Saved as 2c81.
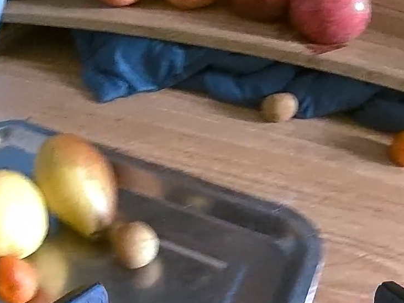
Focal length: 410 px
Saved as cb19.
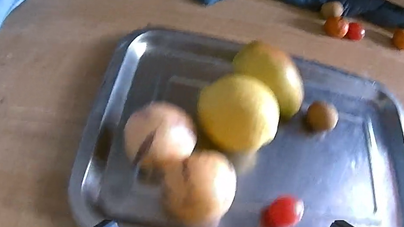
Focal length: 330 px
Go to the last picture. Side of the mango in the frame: right.
